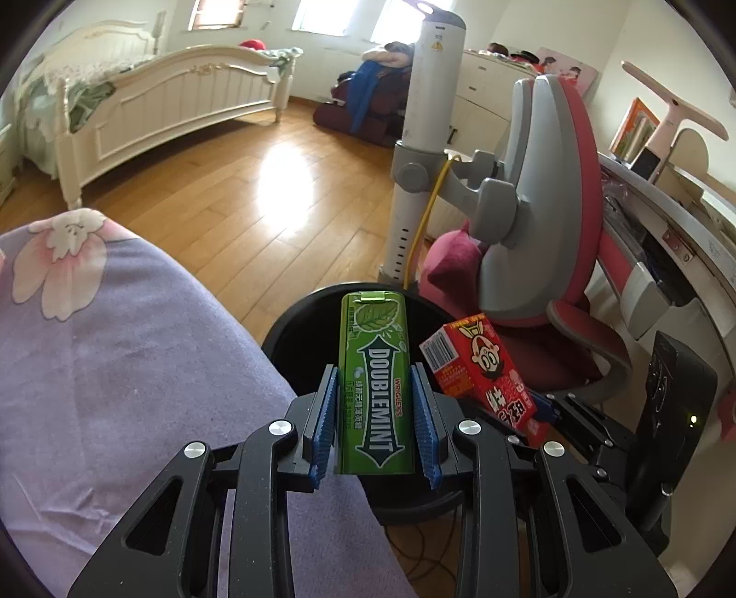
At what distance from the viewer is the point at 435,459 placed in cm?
7.1

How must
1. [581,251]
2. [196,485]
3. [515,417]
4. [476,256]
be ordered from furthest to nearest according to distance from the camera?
[476,256], [581,251], [515,417], [196,485]

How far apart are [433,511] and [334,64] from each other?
3.371 meters

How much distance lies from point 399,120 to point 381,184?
3.813 feet

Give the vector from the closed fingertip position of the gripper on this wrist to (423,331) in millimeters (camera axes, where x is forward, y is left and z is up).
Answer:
(238, -71, 3)

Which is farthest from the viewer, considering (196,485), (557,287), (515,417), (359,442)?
(557,287)

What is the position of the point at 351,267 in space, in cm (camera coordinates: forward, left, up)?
(102.8, 6.6, 14.8)

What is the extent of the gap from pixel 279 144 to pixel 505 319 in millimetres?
1818

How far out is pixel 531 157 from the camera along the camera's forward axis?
0.306 m

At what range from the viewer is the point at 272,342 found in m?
0.252

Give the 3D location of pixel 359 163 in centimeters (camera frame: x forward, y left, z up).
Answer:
(170.5, 6.8, 94.5)

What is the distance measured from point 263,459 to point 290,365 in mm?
235

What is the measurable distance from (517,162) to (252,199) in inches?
42.80

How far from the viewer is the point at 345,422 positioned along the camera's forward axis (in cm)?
10.1

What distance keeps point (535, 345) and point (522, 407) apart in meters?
0.292

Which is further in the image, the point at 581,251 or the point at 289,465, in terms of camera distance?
the point at 581,251

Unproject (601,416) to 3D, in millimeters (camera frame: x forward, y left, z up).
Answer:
(147, -172, -81)

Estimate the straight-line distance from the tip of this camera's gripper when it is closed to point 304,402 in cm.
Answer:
4.4

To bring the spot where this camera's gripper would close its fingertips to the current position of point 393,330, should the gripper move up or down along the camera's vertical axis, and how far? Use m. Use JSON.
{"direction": "up", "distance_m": 0.025}

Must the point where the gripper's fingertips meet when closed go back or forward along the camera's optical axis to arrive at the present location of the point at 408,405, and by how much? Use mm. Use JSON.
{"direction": "back", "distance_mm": 27}

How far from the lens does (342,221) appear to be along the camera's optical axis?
3.957 feet

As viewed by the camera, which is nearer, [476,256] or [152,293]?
[152,293]

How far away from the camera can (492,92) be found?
1.338m

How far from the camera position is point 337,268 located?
100.2 centimetres

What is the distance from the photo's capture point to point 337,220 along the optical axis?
47.16 inches

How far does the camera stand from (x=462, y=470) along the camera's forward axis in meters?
0.065

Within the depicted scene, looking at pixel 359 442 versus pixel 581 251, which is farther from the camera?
pixel 581 251
